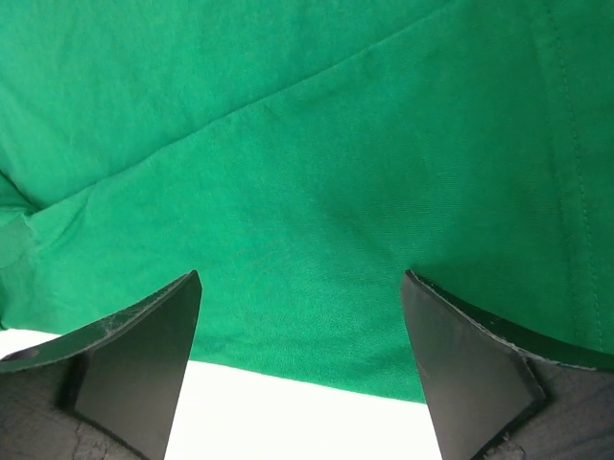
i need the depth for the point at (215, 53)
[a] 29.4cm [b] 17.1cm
b
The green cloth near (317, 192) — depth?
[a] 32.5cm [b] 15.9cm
b
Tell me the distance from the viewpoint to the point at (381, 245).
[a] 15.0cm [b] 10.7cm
a
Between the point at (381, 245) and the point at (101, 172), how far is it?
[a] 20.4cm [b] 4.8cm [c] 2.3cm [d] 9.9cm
a
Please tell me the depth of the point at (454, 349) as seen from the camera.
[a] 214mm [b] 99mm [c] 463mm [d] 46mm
b
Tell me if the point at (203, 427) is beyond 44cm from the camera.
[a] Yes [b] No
b
